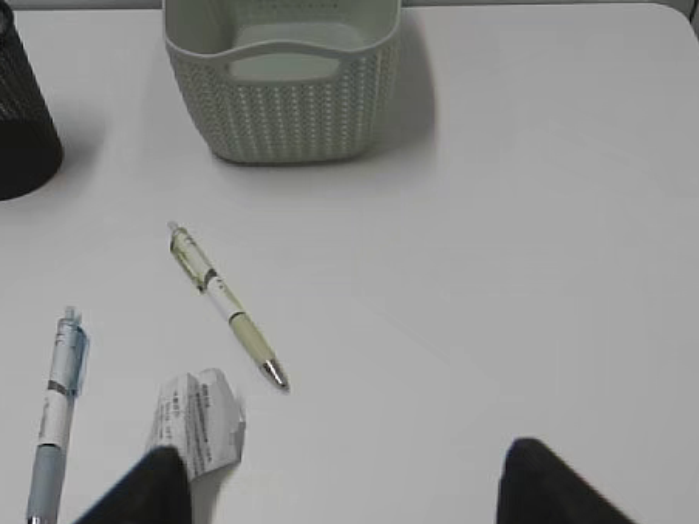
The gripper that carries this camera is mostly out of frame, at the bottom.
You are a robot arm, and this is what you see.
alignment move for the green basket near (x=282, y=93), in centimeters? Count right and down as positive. (-3.1, -2.1)
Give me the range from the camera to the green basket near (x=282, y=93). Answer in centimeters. 45.4
